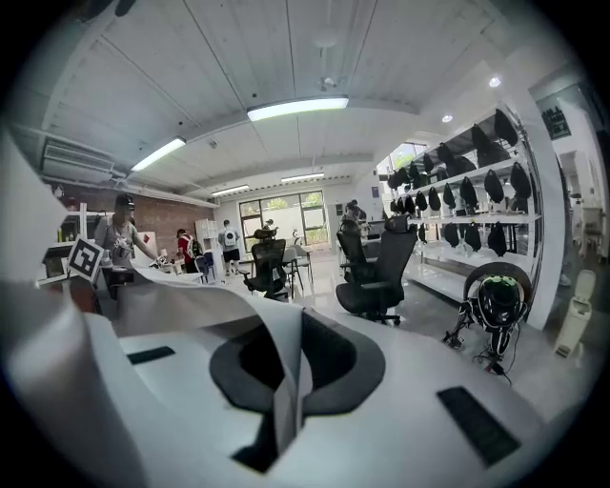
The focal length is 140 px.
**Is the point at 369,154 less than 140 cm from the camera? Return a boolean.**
False

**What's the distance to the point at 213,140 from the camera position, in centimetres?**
That's 196.8 cm.

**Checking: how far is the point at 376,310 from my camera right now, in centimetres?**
Depth: 99.5 cm.

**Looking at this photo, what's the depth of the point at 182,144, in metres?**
Roughly 1.395 m from the viewpoint.

